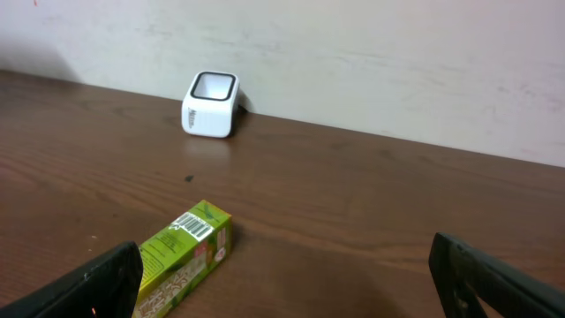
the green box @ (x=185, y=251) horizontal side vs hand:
left
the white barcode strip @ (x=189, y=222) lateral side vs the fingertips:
left
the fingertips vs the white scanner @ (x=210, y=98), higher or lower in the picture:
lower
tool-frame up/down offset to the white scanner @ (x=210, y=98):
down: 39 millimetres
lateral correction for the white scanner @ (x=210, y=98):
left: 121 millimetres
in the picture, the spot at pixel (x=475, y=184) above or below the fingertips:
above
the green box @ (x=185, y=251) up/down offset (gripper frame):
down: 87 millimetres
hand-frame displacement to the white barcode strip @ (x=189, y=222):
left: 79 millimetres, then down: 83 millimetres, then forward: 130 millimetres
